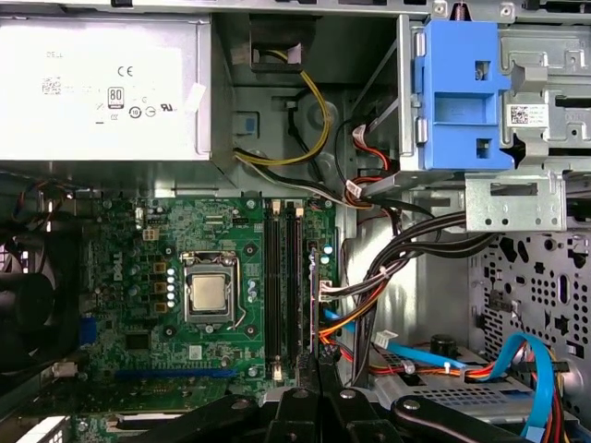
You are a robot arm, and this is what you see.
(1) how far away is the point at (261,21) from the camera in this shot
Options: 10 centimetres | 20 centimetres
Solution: 20 centimetres
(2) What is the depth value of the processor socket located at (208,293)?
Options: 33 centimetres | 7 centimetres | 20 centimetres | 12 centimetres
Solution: 33 centimetres
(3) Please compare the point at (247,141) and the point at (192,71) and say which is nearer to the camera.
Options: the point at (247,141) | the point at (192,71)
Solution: the point at (192,71)
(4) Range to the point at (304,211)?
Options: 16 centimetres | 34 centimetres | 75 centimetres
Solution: 34 centimetres
